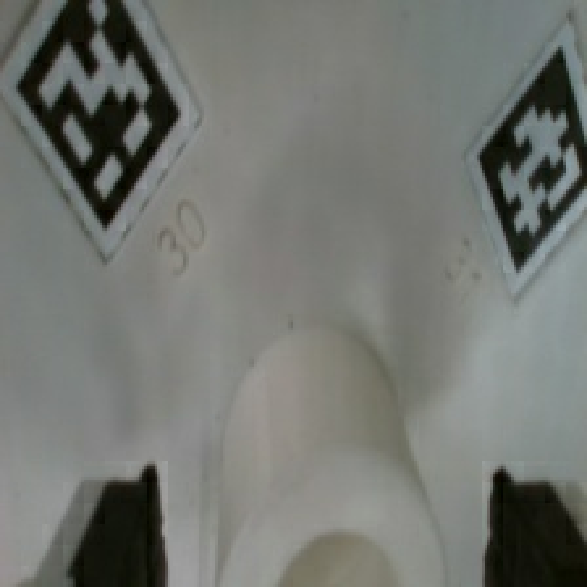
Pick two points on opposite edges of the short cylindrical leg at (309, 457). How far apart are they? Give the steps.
Actual span ~ 3.7 cm
Edge pixels: (224, 457), (410, 457)
Apparent span = 410 - 224 = 186 px
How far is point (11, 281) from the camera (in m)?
0.082
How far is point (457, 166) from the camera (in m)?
0.087
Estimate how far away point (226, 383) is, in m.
0.092
